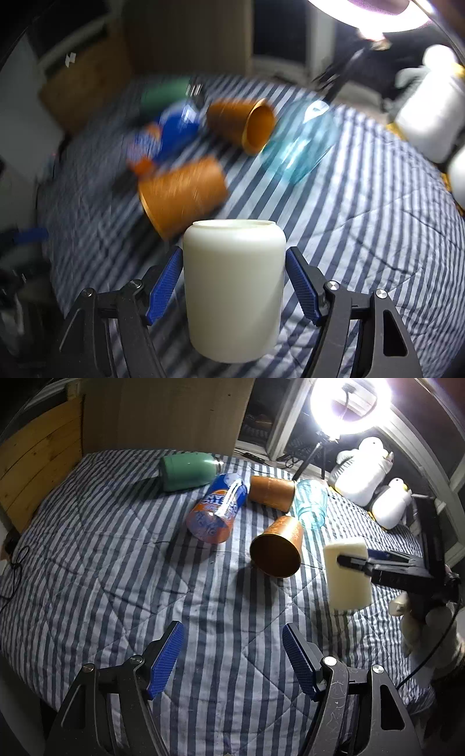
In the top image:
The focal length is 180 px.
Operator: Note to self: check how much farther point (x=277, y=65) is from the camera than the cream white cup @ (x=234, y=287).
A. 0.589 meters B. 0.309 meters C. 0.085 meters D. 0.162 meters
Robot: B
Operator: Note to self: check how much farther point (x=138, y=121) is from the camera than point (x=263, y=298).
A. 0.530 meters B. 0.269 meters
Robot: B
Operator: Note to self: check how much farther point (x=284, y=95) is from the camera than point (x=313, y=196).
A. 0.102 meters B. 0.179 meters C. 0.058 meters D. 0.033 meters
Robot: A
Operator: How far does the camera sit from point (x=167, y=191)?
A. 0.114 meters B. 0.253 meters C. 0.077 meters D. 0.170 meters
Robot: D
Operator: How much distance separates the camera from point (x=278, y=121)?
A. 0.143 meters B. 0.214 meters C. 0.096 meters
Robot: B
